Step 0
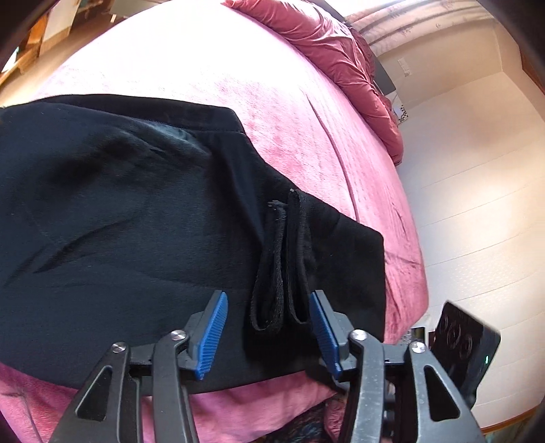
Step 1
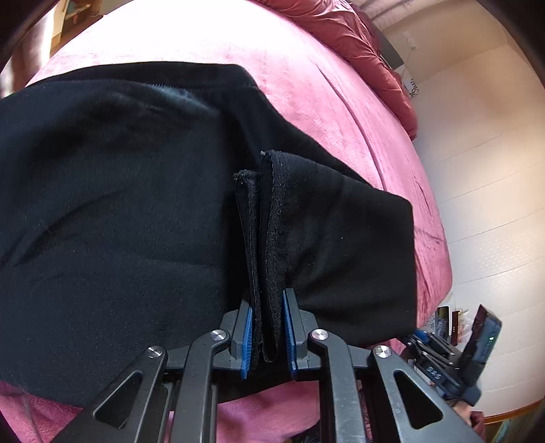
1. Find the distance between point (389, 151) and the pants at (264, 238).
approx. 22.3 inches
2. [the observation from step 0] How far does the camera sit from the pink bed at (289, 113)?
approx. 13.0 inches
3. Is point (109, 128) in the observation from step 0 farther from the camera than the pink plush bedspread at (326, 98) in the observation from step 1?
no
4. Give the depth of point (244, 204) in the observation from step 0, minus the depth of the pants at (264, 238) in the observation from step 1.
2.7 inches
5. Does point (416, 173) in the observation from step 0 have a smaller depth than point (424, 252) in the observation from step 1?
no
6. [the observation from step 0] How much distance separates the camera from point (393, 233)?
approx. 23.0 inches
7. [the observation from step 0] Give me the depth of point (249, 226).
approx. 7.3 inches
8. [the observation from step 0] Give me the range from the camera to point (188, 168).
approx. 6.3 inches
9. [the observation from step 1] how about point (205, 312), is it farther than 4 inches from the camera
yes
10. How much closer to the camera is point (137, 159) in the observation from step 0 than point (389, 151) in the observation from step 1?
14.2 inches
